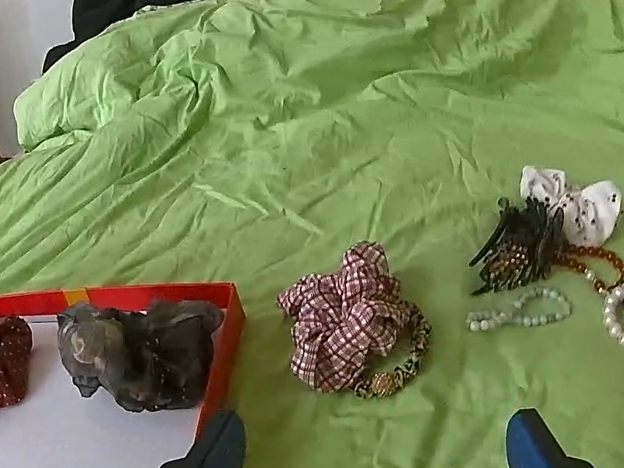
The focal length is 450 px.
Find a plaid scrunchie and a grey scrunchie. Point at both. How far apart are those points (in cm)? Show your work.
Plaid scrunchie: at (347, 313), depth ~ 24.4 cm
Grey scrunchie: at (138, 354), depth ~ 20.7 cm
Offset across the image ~ 10.8 cm
Depth offset = 24.4 - 20.7 = 3.7 cm
Straight-line distance = sqrt(offset across the image**2 + depth offset**2) = sqrt(10.8**2 + 3.7**2) = 11.4 cm
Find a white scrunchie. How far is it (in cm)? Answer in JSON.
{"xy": [576, 201], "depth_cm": 30.6}
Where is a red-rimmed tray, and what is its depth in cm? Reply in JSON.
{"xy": [225, 335], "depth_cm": 25.1}
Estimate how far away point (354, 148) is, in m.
0.452
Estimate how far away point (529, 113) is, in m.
0.477
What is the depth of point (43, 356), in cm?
26.7
